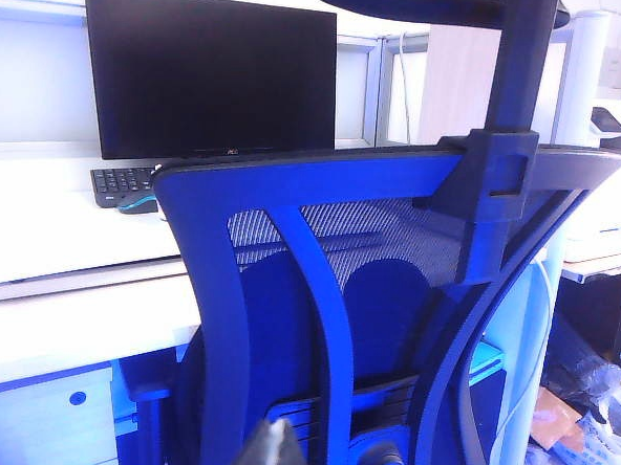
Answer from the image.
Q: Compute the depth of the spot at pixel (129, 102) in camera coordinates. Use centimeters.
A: 98.4 centimeters
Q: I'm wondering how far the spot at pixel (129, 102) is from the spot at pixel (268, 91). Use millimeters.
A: 297 millimeters
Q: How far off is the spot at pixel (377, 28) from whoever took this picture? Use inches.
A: 50.4 inches
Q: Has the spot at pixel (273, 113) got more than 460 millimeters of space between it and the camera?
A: yes
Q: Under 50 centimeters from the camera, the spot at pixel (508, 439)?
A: no
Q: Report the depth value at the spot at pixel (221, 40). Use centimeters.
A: 101.5 centimeters
